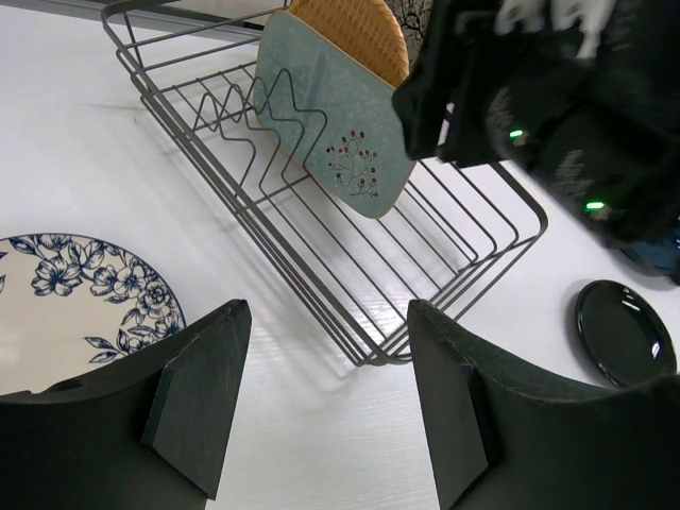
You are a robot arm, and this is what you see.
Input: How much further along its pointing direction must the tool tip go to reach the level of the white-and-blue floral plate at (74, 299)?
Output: 11.1 cm
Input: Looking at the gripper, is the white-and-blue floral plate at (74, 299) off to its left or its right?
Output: left
